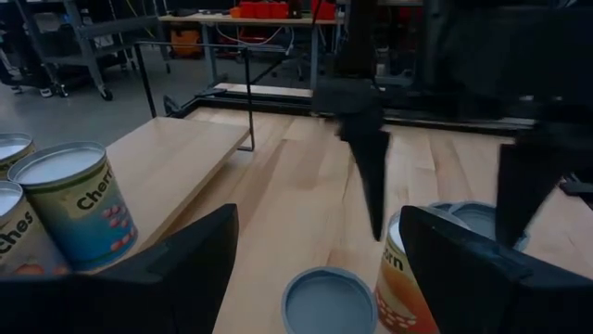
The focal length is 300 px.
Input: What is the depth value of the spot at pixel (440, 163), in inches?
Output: 20.4
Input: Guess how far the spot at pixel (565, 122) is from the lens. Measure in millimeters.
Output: 168
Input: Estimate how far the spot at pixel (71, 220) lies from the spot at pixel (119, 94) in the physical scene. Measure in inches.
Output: 148.0
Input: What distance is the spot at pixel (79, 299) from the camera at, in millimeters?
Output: 37
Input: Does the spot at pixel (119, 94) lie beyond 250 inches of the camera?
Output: No.
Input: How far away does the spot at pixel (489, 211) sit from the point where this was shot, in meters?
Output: 0.289
